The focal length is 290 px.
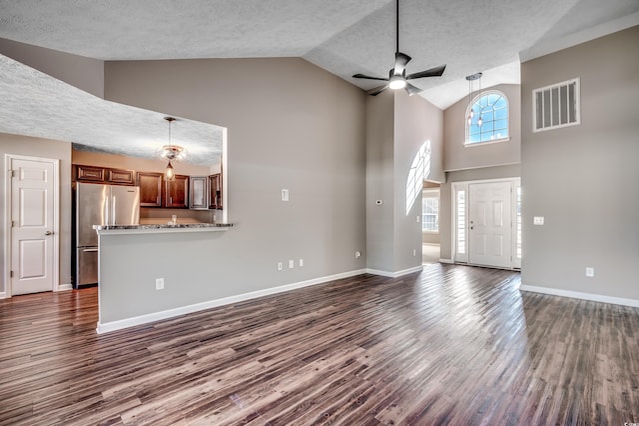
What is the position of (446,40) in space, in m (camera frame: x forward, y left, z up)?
(4.29, -1.91, 2.58)

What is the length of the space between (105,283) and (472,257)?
7.49m

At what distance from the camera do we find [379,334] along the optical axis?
3.02m

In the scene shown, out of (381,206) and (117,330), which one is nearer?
(117,330)

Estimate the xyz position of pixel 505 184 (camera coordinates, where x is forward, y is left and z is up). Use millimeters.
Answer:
(6816, -4434, 678)

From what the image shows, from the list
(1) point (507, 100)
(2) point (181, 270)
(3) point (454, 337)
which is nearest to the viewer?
(3) point (454, 337)

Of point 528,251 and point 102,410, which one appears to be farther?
point 528,251

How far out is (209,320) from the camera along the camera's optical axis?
3.42 meters

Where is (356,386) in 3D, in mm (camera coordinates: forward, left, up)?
(2098, -274, -1269)

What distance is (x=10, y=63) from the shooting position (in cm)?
249

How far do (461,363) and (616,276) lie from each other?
3448 mm

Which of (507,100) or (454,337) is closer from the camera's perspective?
(454,337)

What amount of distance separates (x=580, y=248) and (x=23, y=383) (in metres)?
6.61

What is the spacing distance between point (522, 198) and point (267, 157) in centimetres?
435

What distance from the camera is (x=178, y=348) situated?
2719 millimetres

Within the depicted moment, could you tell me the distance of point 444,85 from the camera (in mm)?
6465

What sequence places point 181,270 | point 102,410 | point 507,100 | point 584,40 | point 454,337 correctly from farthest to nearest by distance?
point 507,100
point 584,40
point 181,270
point 454,337
point 102,410

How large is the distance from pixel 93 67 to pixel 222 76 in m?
1.46

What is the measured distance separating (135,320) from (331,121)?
14.5 ft

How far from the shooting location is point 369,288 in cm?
491

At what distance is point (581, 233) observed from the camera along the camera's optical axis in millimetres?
4328

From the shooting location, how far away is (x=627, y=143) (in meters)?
3.98

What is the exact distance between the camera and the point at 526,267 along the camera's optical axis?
4.82 m
